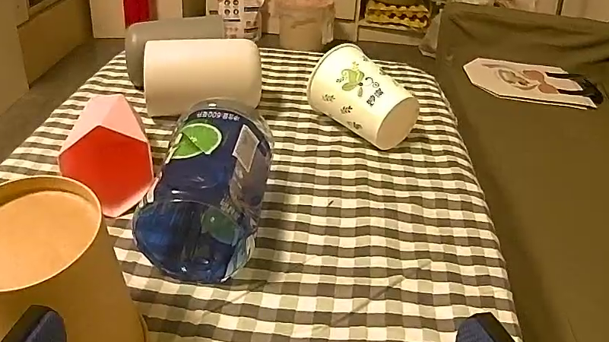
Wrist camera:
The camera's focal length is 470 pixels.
Q1. If you kept only the pixel columns with index below width / 2, would the pink hexagonal cup at (x=106, y=153) still be visible?
1. yes 2. no
A1. 1.

Q2. In standard pixel coordinates, does the white cup at (x=201, y=75) have a smaller x-coordinate than the pink hexagonal cup at (x=106, y=153)?
1. no 2. yes
A2. 1.

Q3. Would the blue plastic bottle at (x=210, y=189) need a longer hook than the white cup at (x=201, y=75) to pull it in to the camera?
1. no 2. yes
A3. 1.

Q4. If you scatter-plot the objects' pixel coordinates on matplotlib's default y-up axes without inverting them, which of the blue plastic bottle at (x=210, y=189) or the printed paper cup at (x=363, y=96) is plotted lower?
1. the blue plastic bottle 2. the printed paper cup
A4. 2.

Q5. Which way would a fan aimed from the printed paper cup at (x=363, y=96) at the white cup at (x=201, y=75) push the air, right or left as seen by the camera?
1. left 2. right
A5. 1.

Q6. Working up from the photo's lower edge, would the blue plastic bottle at (x=210, y=189) be met sooner than the white cup at (x=201, y=75)?
1. yes 2. no
A6. 1.

